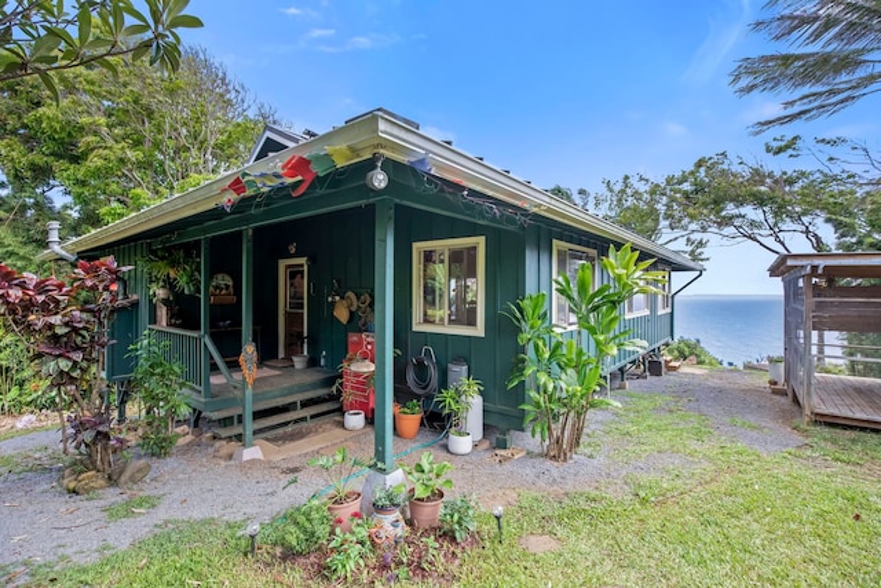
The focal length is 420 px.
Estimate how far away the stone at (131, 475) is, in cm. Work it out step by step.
Edge pixels: (118, 486), (147, 459)
Real size ≈ 35.4 cm
Size in the image = √((147 - 118)² + (486 - 459)²) = 40 px
Distance = focal length · real size / size in the image = 420 · 35.4 / 40 = 371.7 cm
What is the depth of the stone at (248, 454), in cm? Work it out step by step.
Edge pixels: (232, 457), (263, 453)
Real size ≈ 31.6 cm
Size in the image = √((263 - 232)² + (457 - 453)²) = 31 px
Distance = focal length · real size / size in the image = 420 · 31.6 / 31 = 428.1 cm
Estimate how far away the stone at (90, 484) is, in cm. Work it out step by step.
Edge pixels: (73, 489), (109, 478)
Real size ≈ 31.7 cm
Size in the image = √((109 - 73)² + (489 - 478)²) = 38 px
Distance = focal length · real size / size in the image = 420 · 31.7 / 38 = 350.4 cm
